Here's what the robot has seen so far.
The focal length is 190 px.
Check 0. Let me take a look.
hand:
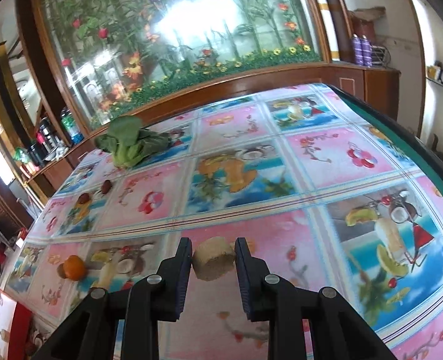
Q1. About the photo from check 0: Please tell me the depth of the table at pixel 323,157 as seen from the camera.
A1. 22.0 centimeters.

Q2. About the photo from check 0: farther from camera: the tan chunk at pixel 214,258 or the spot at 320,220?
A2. The spot at 320,220.

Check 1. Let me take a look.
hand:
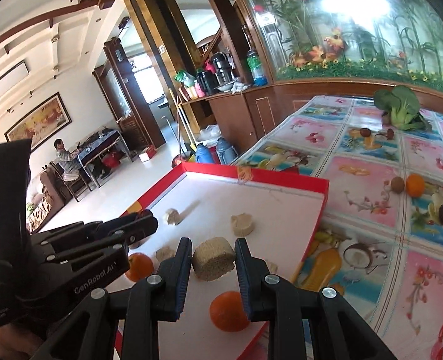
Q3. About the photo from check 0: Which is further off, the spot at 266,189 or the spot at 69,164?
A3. The spot at 69,164.

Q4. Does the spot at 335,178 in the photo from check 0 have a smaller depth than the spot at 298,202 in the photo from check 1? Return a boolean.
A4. True

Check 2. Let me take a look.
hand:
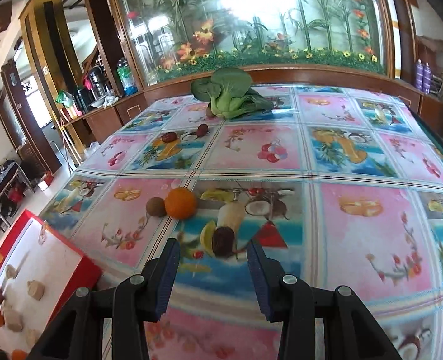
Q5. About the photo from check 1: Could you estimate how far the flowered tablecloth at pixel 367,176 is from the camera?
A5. 21.9 centimeters.

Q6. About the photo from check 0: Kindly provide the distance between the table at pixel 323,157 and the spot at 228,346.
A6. 22.8 centimeters.

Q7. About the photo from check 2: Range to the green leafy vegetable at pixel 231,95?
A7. 33.0 centimeters.

